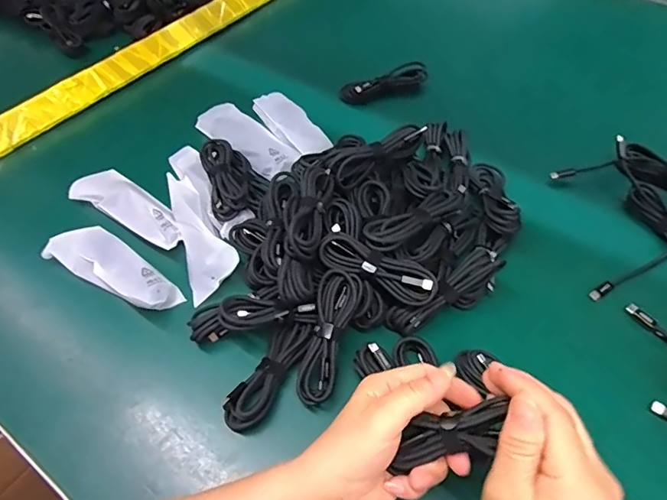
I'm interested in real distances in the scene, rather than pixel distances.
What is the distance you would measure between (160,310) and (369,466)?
264 millimetres

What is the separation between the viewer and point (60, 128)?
0.63 meters

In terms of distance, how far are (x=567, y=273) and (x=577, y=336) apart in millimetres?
62

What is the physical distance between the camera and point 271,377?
39.8cm

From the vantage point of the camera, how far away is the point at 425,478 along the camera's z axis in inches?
11.58

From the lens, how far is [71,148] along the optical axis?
66.8 centimetres

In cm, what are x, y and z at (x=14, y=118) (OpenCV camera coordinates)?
(-40.7, -16.9, 59.8)

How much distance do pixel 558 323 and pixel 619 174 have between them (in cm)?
19.8

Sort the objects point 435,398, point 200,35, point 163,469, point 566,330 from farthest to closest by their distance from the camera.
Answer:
point 200,35, point 566,330, point 163,469, point 435,398

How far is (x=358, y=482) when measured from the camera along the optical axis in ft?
0.94

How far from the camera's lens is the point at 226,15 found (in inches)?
29.72

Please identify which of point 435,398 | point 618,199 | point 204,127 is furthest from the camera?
point 204,127

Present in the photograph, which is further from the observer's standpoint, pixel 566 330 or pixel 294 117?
pixel 294 117

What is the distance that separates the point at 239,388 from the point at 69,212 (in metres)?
0.33

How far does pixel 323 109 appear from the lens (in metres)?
0.85

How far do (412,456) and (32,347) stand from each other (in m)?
0.37

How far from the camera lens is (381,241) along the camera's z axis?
417 millimetres

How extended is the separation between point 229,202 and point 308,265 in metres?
0.12

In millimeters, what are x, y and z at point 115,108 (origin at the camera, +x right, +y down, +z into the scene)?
(-318, -208, 685)

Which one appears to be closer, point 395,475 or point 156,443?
point 395,475

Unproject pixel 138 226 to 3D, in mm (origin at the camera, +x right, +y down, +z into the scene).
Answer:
(-206, -25, 494)

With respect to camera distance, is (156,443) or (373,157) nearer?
(156,443)

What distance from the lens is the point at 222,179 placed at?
505 mm
